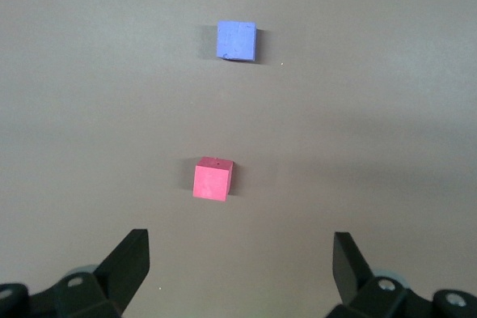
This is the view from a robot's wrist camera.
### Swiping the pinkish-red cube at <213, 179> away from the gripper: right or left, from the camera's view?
Left

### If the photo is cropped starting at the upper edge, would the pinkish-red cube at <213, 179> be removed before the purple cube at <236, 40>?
No

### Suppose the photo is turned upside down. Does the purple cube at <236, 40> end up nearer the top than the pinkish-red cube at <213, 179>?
No

